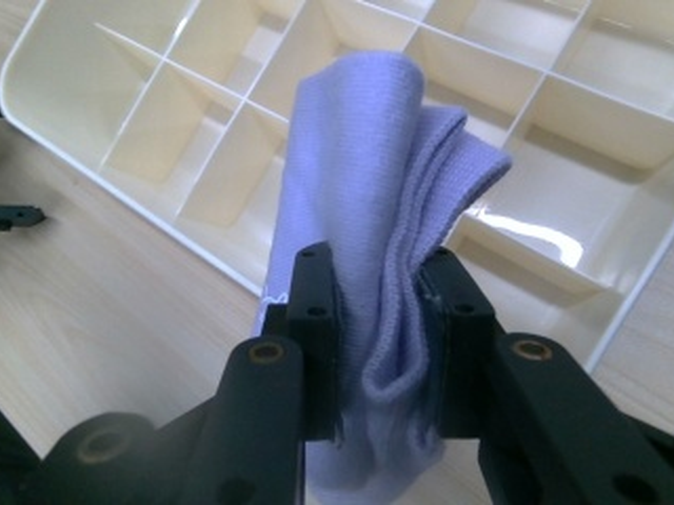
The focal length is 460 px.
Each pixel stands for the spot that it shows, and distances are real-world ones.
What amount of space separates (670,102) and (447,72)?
3.99 inches

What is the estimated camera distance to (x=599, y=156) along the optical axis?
0.703 feet

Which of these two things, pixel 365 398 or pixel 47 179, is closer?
pixel 365 398

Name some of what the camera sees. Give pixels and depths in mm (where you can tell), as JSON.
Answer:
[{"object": "divided tray", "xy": [622, 253]}, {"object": "lavender cloth", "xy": [380, 211], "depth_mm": 93}]

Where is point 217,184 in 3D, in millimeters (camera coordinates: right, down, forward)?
(-60, -35, 231)

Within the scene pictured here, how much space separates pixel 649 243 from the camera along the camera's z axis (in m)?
0.145

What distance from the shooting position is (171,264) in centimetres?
27.1

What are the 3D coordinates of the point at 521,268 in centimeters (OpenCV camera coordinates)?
(8.6, 0.7, 21.5)

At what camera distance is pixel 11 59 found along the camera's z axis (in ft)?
0.747

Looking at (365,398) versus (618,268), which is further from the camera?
(618,268)

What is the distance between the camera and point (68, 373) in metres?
0.282

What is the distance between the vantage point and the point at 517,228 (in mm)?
221

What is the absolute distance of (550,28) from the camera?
0.229m

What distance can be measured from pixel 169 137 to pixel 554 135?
20.7 centimetres

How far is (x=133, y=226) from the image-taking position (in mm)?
283

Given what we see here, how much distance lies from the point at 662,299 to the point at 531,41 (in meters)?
0.138

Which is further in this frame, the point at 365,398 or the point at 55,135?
the point at 55,135

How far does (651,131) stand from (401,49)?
117 millimetres
